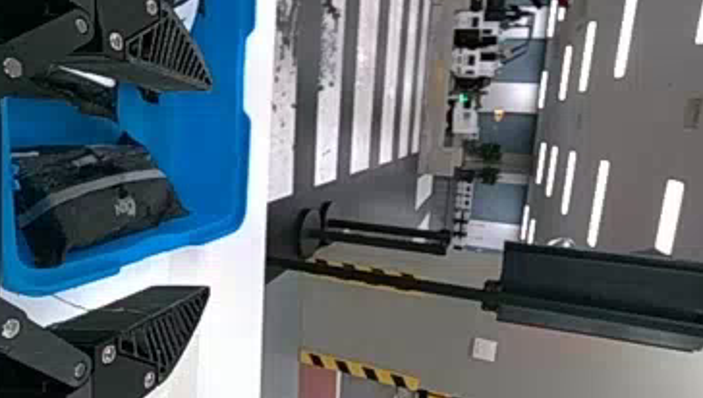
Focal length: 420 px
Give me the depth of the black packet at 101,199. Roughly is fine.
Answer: 28 cm.
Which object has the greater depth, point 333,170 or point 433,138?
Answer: Point 433,138.
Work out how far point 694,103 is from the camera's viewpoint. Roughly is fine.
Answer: 355 cm.
